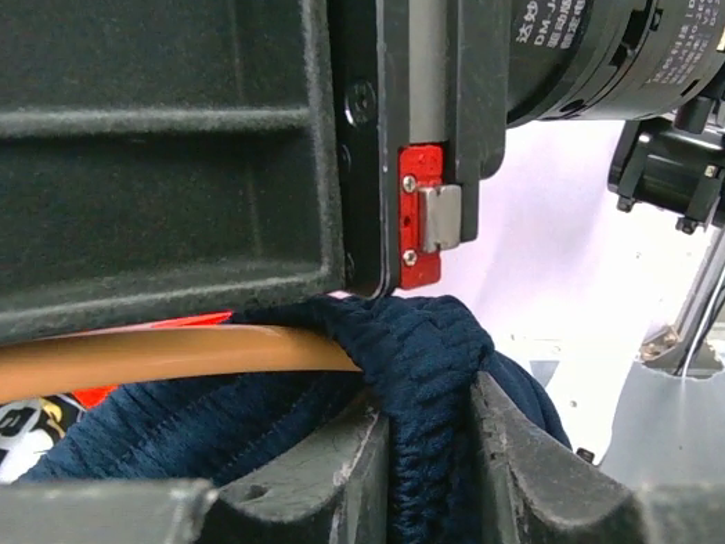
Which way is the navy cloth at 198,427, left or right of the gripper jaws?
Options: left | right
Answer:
left
